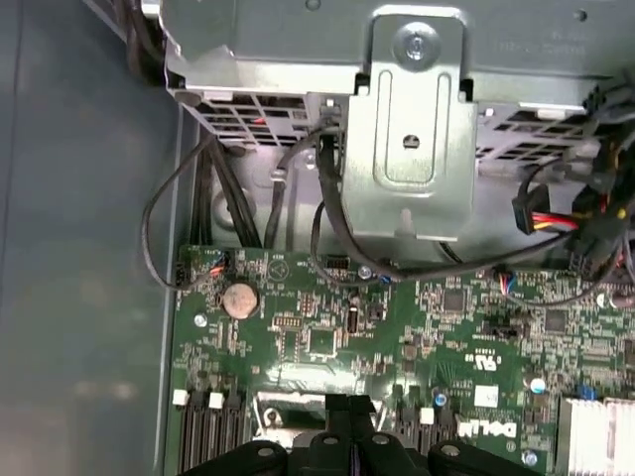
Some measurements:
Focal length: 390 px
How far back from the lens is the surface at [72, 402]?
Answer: ~14.8 cm.
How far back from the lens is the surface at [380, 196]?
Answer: ~14.7 cm.
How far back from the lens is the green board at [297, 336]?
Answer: ~22.9 cm.
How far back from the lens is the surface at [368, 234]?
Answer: ~14.7 cm.
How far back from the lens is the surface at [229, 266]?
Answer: ~22.8 cm.
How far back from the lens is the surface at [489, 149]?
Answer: ~21.0 cm.
